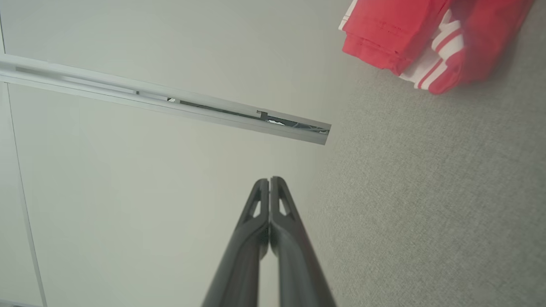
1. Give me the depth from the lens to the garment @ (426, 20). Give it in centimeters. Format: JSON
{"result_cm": 20.4}
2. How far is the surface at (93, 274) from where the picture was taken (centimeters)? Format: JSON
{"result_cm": 85.1}
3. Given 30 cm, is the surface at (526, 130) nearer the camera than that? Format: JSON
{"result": true}
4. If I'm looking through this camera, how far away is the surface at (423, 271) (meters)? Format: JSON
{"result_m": 0.195}
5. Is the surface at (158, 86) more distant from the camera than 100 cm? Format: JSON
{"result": false}
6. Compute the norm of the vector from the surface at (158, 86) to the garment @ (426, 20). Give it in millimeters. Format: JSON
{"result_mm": 687}
